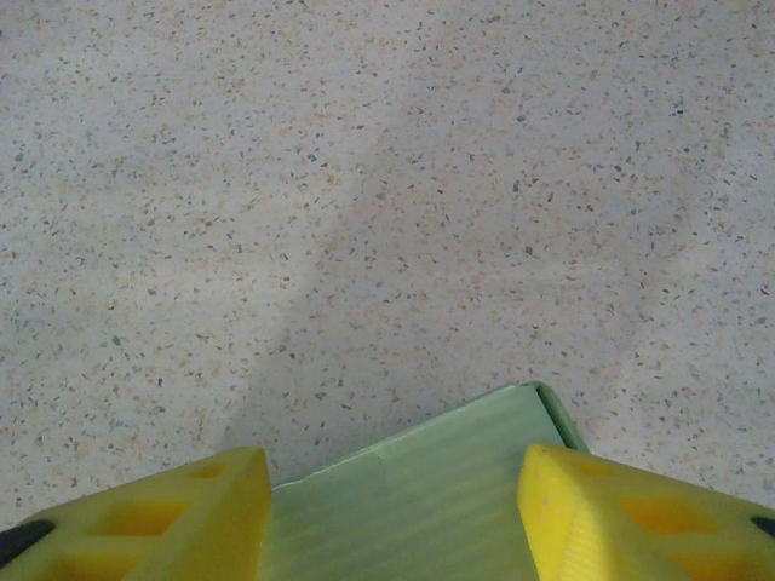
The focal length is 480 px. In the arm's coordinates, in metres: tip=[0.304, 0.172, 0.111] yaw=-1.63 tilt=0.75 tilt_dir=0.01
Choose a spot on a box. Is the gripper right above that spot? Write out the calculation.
Box: pixel (424, 496)
Going straight down, the gripper lands at: (397, 470)
Offset right in the image ≈ 0.005 m
Offset up in the image ≈ -0.006 m
Image right, in the arm's axes = (cos(yaw), sin(yaw)) = (cos(-1.63), sin(-1.63)) = (-0.059, -0.998)
Image up, in the arm's axes = (-sin(yaw), cos(yaw)) = (0.998, -0.059)
Move = offset right * image right + offset up * image up = 0.005 * (-0.059, -0.998) + (-0.006) * (0.998, -0.059) = (-0.006, -0.005) m
Target = tip + move = (0.304, 0.172) + (-0.006, -0.005) = (0.298, 0.167) m
Length of the move = sqrt((-0.006)^2 + (-0.005)^2) = 0.008 m
Lined up (within 0.02 m)? 0.008 < 0.02, so yes
